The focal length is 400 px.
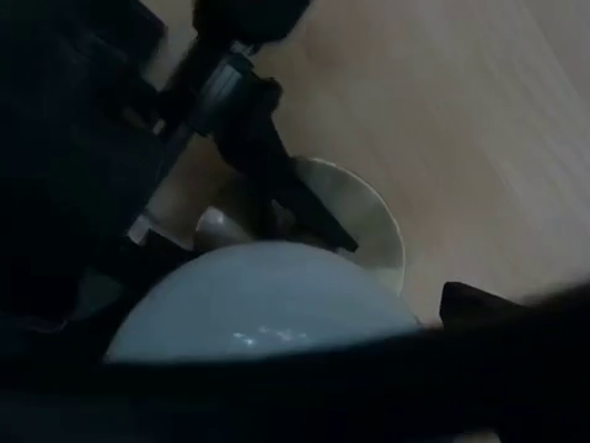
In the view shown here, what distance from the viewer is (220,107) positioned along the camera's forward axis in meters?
0.127

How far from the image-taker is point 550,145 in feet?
0.610

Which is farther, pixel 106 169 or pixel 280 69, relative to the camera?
pixel 280 69

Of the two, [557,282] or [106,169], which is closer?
[106,169]

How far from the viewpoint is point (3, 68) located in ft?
0.195

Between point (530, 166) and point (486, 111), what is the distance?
32 mm

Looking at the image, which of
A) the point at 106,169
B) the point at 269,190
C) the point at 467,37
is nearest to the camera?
the point at 106,169

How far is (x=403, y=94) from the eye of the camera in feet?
0.617

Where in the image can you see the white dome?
(259, 302)

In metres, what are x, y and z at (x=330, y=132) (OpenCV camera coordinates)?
(0.016, -0.043, 0.193)

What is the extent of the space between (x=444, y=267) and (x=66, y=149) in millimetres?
176

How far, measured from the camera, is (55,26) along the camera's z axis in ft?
0.199

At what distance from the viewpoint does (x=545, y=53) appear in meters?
0.181

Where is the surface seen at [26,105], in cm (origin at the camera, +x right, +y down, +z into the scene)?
(-4.3, -1.9, 6.1)

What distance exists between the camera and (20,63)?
60 millimetres

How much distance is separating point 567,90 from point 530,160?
0.108 feet

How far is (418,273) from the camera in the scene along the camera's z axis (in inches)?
7.81
